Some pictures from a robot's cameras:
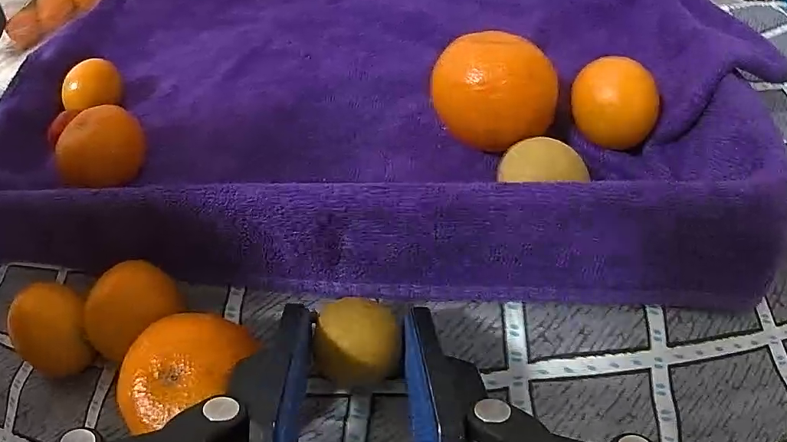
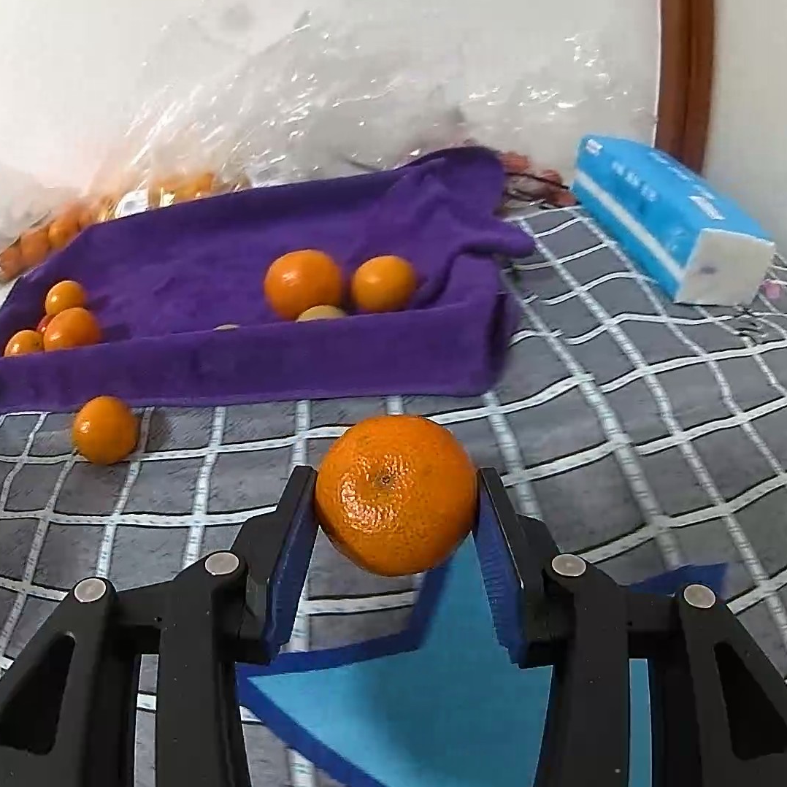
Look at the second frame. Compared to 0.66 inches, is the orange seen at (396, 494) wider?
Yes
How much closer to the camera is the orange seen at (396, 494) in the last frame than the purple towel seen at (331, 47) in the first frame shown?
5 inches
